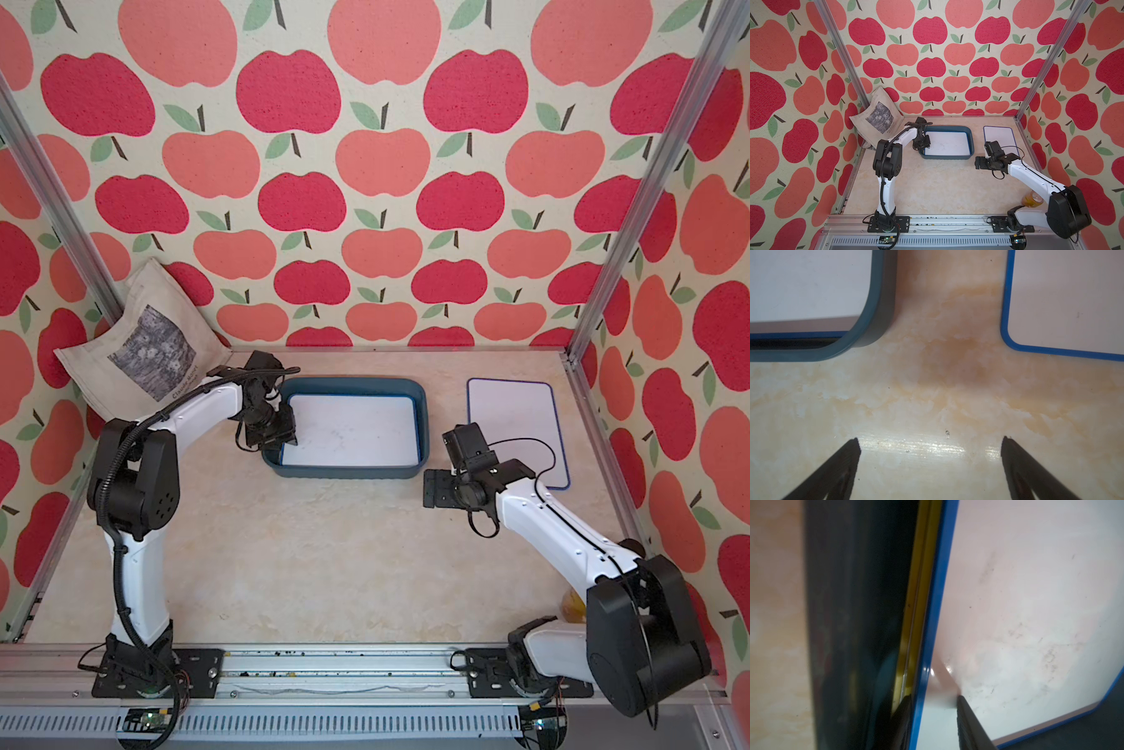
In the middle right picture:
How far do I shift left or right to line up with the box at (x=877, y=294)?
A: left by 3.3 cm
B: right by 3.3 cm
A
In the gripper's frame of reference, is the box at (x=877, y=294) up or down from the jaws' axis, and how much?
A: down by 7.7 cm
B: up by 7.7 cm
B
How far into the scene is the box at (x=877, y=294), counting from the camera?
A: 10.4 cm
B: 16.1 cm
A
